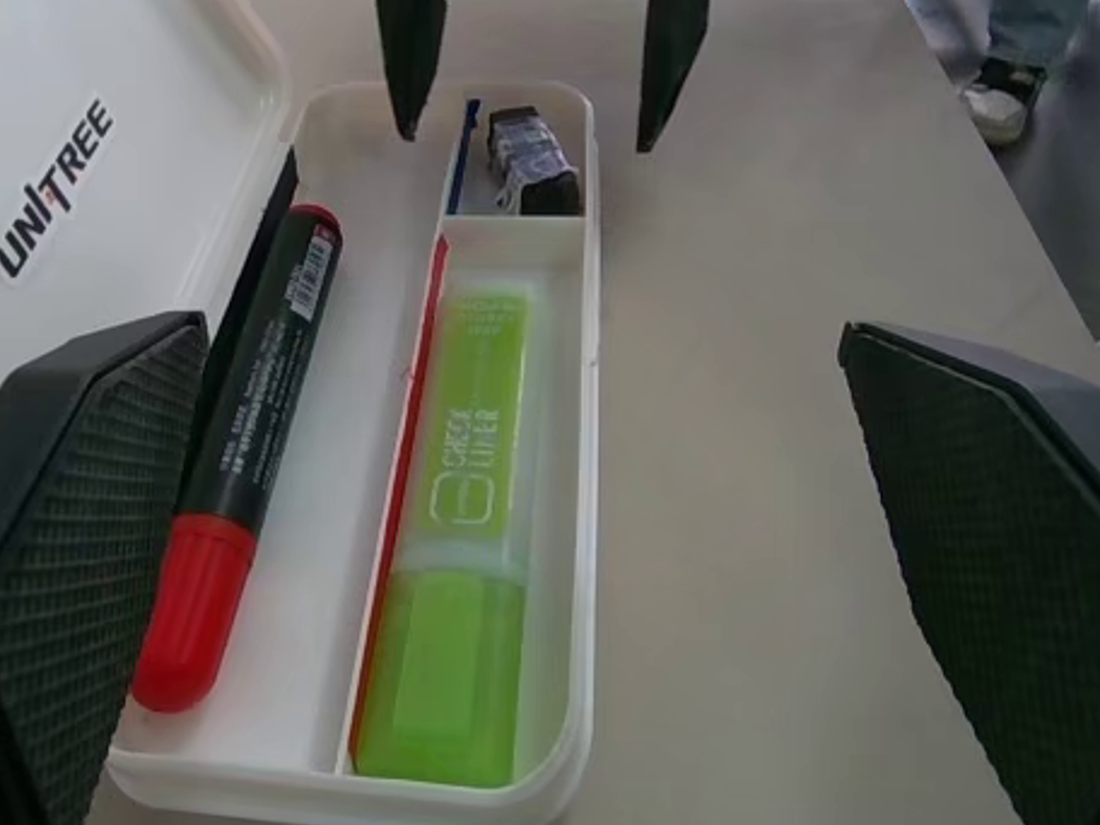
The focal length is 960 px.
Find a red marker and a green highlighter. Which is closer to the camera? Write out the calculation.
Red marker: pixel (225, 500), depth ≈ 18.5 cm
Green highlighter: pixel (440, 712), depth ≈ 14.9 cm
Compare the depths: 14.9 < 18.5
Answer: green highlighter
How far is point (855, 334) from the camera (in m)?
0.103
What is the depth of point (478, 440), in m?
0.190
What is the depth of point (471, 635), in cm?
16.0
